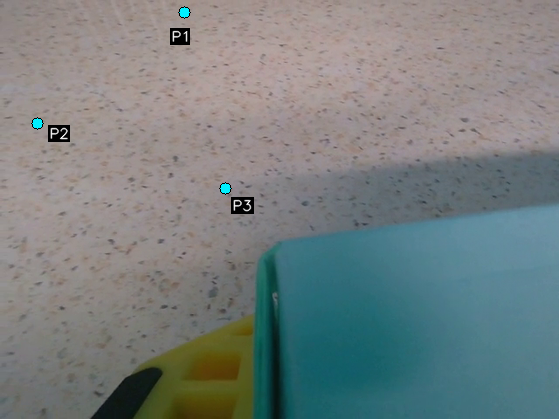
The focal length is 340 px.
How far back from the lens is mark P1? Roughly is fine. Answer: 277 millimetres
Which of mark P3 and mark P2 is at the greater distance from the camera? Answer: mark P2
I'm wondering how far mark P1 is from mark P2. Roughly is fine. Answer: 145 millimetres
